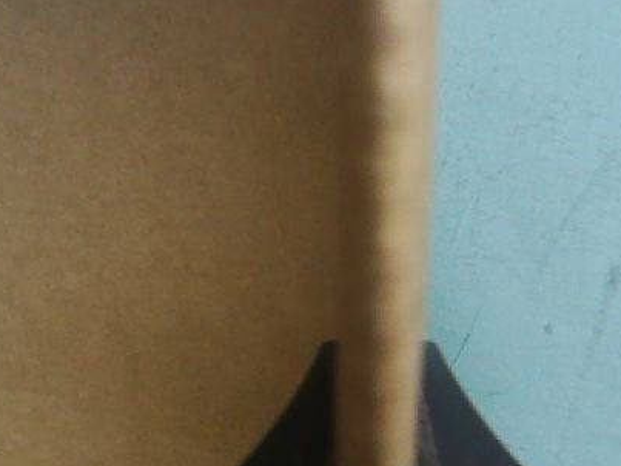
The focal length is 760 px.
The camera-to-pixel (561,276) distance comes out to 34.0 cm.
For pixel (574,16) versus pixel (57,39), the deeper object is pixel (574,16).
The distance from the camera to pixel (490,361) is 33.8 cm.
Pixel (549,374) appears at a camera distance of 33.5 cm.
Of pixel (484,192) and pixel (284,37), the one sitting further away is pixel (484,192).
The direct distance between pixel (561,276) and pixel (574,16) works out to 12.6 cm.
